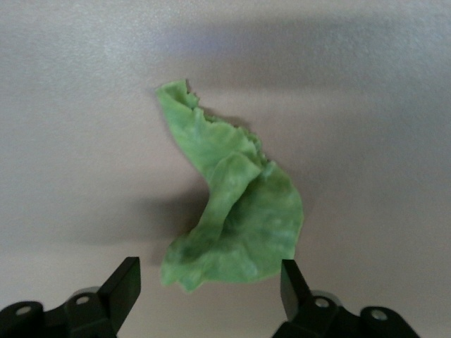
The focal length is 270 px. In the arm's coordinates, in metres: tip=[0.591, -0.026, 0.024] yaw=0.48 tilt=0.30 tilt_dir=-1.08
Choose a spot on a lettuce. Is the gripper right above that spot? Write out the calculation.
Lettuce: at (246, 230)
Where the gripper would land: (212, 253)
Error right in the picture ≈ 0.024 m
Error up in the picture ≈ 0.016 m
Picture right, in the arm's axes = (cos(yaw), sin(yaw)) = (cos(0.48), sin(0.48)) = (0.887, 0.462)
Picture up, in the arm's axes = (-sin(yaw), cos(yaw)) = (-0.462, 0.887)
Move = error right × picture right + error up × picture up = 0.024 × (0.887, 0.462) + 0.016 × (-0.462, 0.887) = (0.014, 0.025) m
Target = tip + move = (0.591, -0.026) + (0.014, 0.025) = (0.605, -0.001) m
Length of the move = √(0.014² + 0.025²) = 0.029 m
Lined up (within 0.02 m)? 0.029 ≥ 0.02, so no
